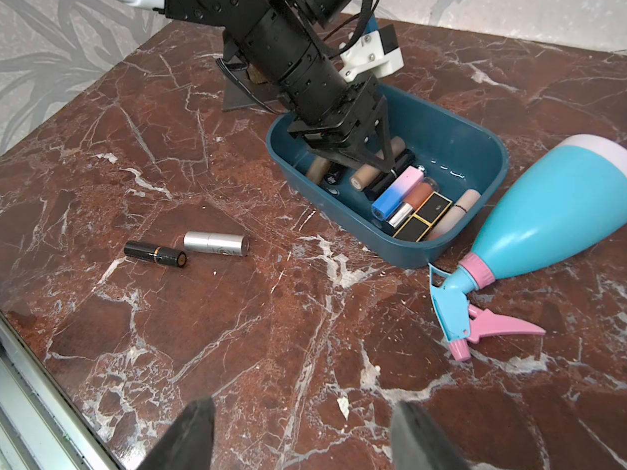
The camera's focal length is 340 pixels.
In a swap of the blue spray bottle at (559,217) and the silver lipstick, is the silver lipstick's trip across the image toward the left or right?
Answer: right
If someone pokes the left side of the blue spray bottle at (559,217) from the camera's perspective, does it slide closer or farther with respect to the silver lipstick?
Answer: farther
